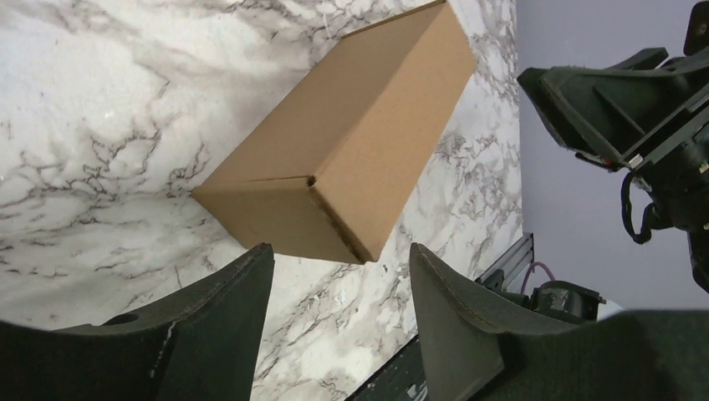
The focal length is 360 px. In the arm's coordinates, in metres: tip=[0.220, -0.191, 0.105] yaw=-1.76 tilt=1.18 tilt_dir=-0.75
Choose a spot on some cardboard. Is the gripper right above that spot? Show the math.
Cardboard: at (306, 192)
Spot straight below the gripper: (213, 240)
Error right in the image ≈ -0.014 m (measured parallel to the ground, though from here the point appears right of the landing spot)
Error up in the image ≈ 0.024 m
Image right, in the arm's axes = (cos(yaw), sin(yaw)) = (cos(-1.76), sin(-1.76)) = (-0.188, -0.982)
Image up, in the arm's axes = (-sin(yaw), cos(yaw)) = (0.982, -0.188)
Move = error right × image right + error up × image up = -0.014 × (-0.188, -0.982) + 0.024 × (0.982, -0.188) = (0.026, 0.009) m
Target = tip + move = (0.220, -0.191) + (0.026, 0.009) = (0.246, -0.182) m
Length of the move = √(0.026² + 0.009²) = 0.028 m
Lined up (within 0.02 m)? 0.028 ≥ 0.02, so no
